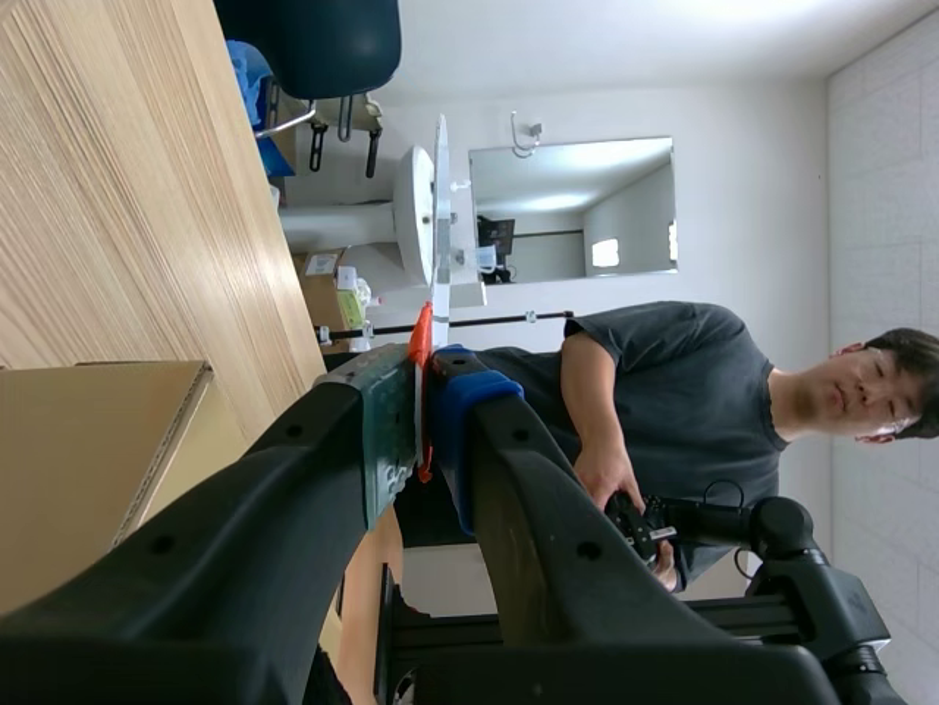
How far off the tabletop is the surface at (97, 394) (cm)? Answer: 7.7
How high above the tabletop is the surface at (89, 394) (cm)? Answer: 7.6
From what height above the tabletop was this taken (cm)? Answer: 17.8
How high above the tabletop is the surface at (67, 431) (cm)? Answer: 7.6
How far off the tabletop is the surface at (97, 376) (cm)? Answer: 7.4
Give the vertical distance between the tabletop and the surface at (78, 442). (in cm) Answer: 8.0
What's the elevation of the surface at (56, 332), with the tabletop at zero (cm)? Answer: 0.0
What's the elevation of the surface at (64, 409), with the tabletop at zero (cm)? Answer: 7.1
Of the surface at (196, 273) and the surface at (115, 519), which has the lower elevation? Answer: surface at (196, 273)
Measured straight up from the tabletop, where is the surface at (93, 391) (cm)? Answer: 7.6
